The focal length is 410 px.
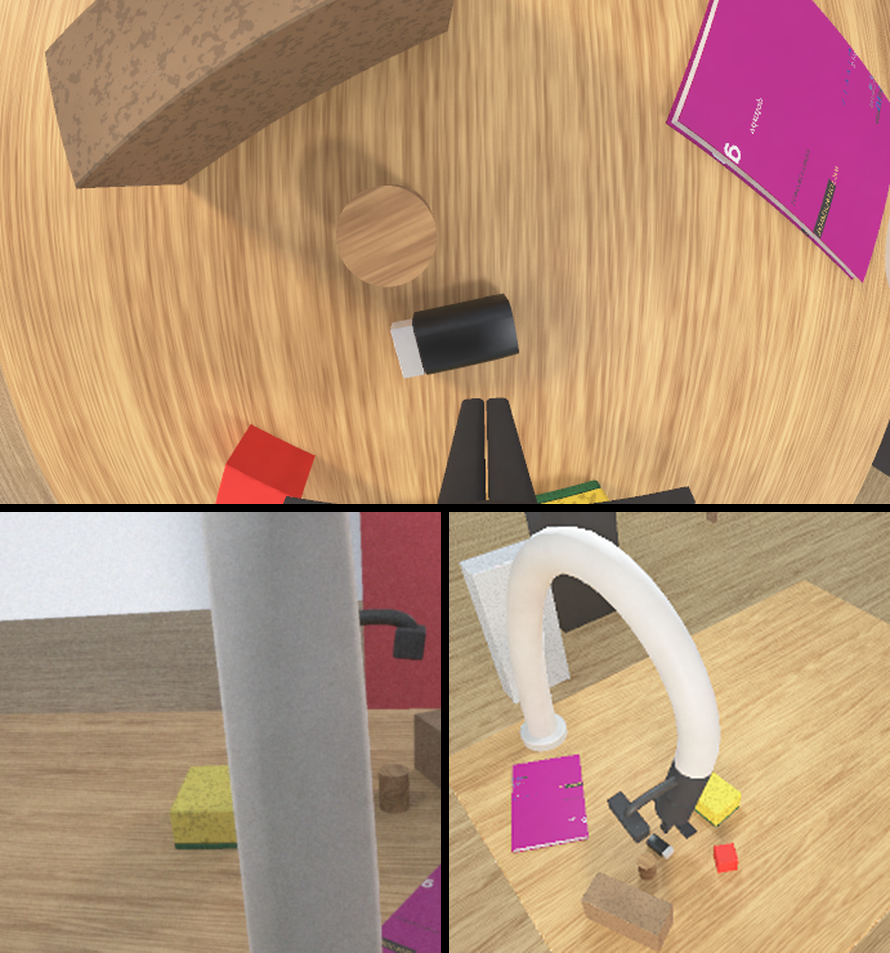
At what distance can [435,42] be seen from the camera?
0.140 metres

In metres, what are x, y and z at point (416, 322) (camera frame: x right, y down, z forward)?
(-0.010, 0.024, 0.141)

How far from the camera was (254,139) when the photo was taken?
0.142 metres

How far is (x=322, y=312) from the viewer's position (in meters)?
0.154

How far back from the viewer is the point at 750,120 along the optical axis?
5.54 inches

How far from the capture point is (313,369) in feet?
0.517

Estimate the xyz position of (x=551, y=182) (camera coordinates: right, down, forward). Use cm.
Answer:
(4.0, -2.6, 15.1)

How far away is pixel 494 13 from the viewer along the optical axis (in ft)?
0.456

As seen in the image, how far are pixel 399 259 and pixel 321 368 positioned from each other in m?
0.073

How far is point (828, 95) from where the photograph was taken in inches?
5.54

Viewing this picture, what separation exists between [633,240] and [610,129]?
0.046 m

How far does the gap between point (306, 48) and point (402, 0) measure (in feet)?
0.094

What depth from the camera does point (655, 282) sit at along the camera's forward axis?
160 mm

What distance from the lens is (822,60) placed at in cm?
13.7

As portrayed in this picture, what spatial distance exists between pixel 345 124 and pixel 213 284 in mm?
83

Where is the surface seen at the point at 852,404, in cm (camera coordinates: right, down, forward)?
(30.8, 12.6, 19.1)

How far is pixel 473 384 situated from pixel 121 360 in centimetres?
16.8
